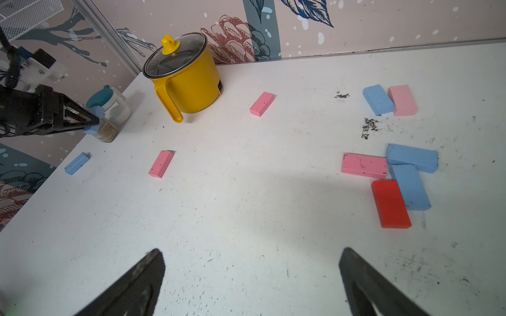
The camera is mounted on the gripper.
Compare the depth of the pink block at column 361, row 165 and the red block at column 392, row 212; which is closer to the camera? The red block.
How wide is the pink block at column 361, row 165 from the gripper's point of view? 3.2 centimetres.
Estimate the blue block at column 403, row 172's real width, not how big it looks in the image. 3.0 centimetres.
